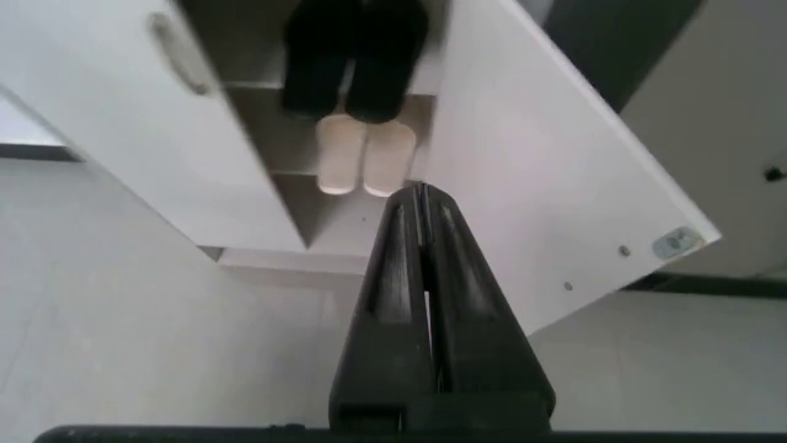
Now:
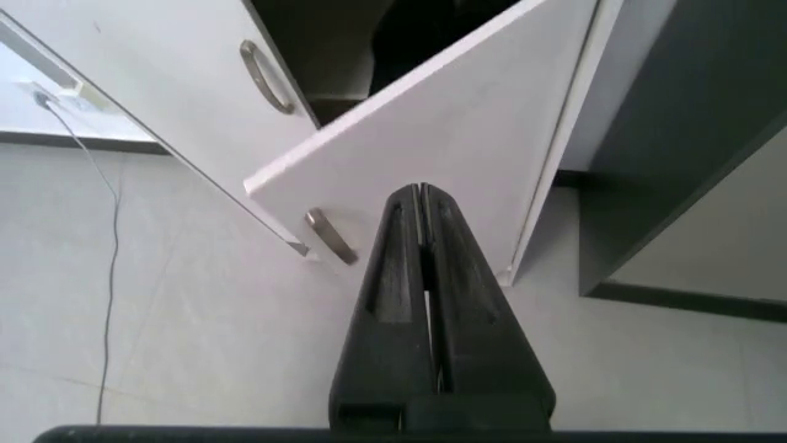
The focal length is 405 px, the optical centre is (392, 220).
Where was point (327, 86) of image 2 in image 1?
[235, 74]
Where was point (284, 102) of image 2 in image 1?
[197, 82]
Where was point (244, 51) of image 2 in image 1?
[154, 24]
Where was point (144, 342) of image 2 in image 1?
[18, 374]
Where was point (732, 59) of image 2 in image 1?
[588, 61]
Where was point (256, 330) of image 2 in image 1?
[162, 345]
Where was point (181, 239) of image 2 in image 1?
[67, 252]
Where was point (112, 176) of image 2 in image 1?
out of view
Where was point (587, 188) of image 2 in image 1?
hidden
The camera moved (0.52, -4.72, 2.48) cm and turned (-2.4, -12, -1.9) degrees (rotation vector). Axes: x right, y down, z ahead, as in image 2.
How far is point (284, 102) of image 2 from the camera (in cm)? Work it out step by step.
Match in image 1: (197, 82)
Lens distortion: small
Corrected for the turn = (197, 82) rotated by (2.4, 12, 1.9) degrees = (296, 69)
Shift in y = 69 - 102 = -33 px
Pixels from centre = 69 - 220 = -151 px
Depth = (focal length × move down - pixels from centre × move ahead) / shift = (405 × (-4.72) - (-151) × 2.48) / (-33) = (-1911.6 - (-374.48)) / (-33) = -1537.12 / (-33) = 46.6 cm
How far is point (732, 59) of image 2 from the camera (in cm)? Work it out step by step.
Match in image 1: (588, 61)
Lens distortion: small
Corrected for the turn = (588, 61) rotated by (2.4, 12, 1.9) degrees = (719, 26)
Shift in y = 26 - 59 = -33 px
Pixels from centre = 26 - 220 = -194 px
Depth = (focal length × move down - pixels from centre × move ahead) / shift = (405 × (-4.72) - (-194) × 2.48) / (-33) = (-1911.6 - (-481.12)) / (-33) = -1430.48 / (-33) = 43.3 cm
